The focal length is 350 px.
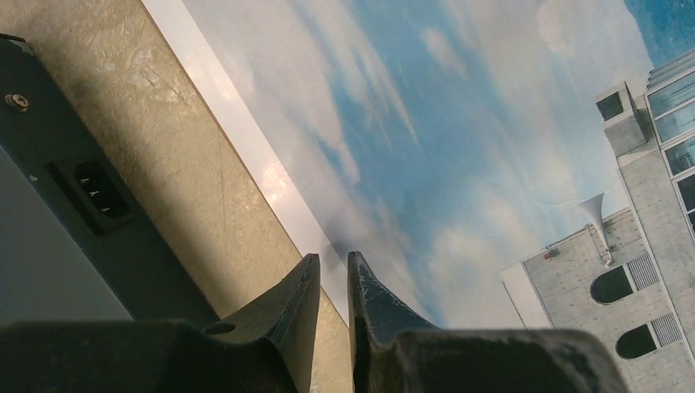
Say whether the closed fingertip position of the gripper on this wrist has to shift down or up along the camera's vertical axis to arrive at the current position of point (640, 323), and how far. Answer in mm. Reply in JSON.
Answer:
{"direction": "down", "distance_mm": 36}

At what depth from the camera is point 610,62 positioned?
14.2 cm

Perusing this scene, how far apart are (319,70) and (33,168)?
0.108 meters

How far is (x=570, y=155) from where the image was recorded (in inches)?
5.97

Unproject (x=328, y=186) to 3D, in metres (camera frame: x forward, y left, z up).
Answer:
(0.157, 0.011, 0.006)

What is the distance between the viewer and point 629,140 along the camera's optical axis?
0.149m

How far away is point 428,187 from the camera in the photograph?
156 mm

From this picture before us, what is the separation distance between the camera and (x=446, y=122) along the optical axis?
14.9cm

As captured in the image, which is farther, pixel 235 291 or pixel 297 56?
pixel 235 291

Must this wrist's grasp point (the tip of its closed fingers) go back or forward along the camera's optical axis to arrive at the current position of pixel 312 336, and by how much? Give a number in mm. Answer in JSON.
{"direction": "back", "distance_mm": 38}

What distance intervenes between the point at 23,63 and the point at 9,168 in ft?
0.170

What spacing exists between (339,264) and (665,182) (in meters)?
0.150

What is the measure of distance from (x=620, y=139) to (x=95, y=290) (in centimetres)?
21.7

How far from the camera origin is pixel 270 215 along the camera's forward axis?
16.2 cm

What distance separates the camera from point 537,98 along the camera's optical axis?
14.6cm

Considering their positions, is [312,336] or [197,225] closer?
[312,336]

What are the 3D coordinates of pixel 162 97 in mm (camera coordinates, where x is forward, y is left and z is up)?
(151, 82, 44)

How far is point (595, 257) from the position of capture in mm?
163

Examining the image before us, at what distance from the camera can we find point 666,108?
0.146 m

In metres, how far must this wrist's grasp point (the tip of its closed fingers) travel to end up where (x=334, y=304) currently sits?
0.035

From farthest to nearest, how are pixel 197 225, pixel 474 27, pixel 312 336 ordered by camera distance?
1. pixel 197 225
2. pixel 474 27
3. pixel 312 336

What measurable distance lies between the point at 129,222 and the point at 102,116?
49mm

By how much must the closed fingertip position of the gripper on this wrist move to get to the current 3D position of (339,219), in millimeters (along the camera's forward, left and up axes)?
(13, -2, 16)

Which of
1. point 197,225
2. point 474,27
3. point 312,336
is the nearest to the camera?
point 312,336

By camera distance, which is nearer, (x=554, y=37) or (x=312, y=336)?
(x=312, y=336)

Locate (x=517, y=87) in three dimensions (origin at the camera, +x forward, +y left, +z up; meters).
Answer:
(0.145, -0.068, 0.047)

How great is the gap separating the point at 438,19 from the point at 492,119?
1.82 inches
